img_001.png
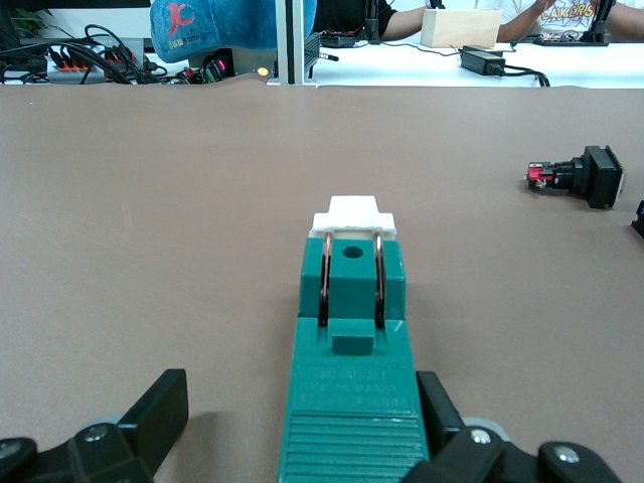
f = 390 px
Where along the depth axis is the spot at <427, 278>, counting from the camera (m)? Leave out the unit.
0.222
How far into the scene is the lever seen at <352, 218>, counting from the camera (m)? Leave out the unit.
0.182
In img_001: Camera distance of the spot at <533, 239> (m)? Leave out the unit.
0.258
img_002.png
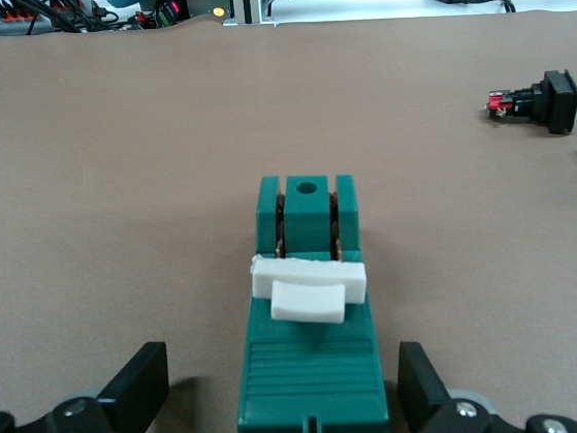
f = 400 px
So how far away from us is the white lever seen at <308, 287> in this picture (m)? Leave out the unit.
0.127
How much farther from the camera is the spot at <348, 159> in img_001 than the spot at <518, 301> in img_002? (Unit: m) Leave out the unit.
0.197
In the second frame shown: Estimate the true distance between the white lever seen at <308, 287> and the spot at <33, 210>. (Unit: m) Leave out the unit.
0.206
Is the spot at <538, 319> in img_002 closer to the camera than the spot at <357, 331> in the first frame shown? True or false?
False
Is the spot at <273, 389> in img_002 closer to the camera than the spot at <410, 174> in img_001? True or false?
True
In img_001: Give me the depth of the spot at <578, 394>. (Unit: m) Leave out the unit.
0.159
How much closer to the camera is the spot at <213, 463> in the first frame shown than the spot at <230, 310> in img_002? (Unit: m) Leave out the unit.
0.044
